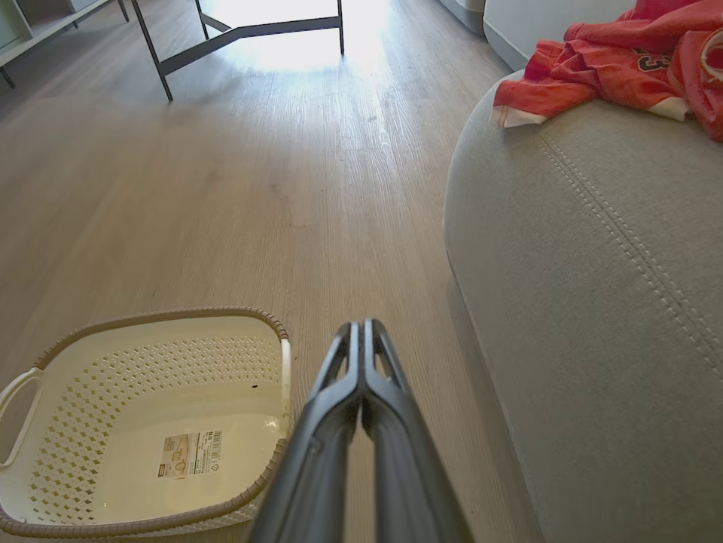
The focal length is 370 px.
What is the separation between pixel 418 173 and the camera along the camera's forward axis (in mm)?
890

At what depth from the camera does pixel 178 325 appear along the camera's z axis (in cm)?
43.4

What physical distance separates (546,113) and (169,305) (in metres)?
0.629

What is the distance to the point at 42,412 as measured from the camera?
1.323 feet

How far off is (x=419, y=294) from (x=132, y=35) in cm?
215.4

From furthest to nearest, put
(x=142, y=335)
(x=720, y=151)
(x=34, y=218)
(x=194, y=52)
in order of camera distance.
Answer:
1. (x=194, y=52)
2. (x=34, y=218)
3. (x=142, y=335)
4. (x=720, y=151)

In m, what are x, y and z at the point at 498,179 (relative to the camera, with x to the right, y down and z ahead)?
(0.136, -0.092, 0.371)

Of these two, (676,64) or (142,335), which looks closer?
(676,64)

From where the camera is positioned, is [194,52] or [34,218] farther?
[194,52]

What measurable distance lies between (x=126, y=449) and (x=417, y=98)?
44.83 inches

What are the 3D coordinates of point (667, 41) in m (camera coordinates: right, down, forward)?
(0.240, -0.180, 0.283)

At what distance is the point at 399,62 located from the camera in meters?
1.376

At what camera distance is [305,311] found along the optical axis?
631 millimetres

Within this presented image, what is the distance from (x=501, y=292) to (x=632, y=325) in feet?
0.501

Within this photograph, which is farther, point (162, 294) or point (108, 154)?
point (108, 154)

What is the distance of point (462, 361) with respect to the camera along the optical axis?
1.806 feet

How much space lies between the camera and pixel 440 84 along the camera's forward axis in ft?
4.011

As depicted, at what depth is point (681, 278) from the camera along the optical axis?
0.201 m

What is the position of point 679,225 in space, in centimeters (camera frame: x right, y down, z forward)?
(18.8, -2.7, 21.8)

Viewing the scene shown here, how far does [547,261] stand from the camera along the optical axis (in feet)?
0.972

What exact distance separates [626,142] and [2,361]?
2.927 feet

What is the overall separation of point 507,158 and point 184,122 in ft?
3.619

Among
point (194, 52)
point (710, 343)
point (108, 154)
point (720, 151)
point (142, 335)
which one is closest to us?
point (710, 343)
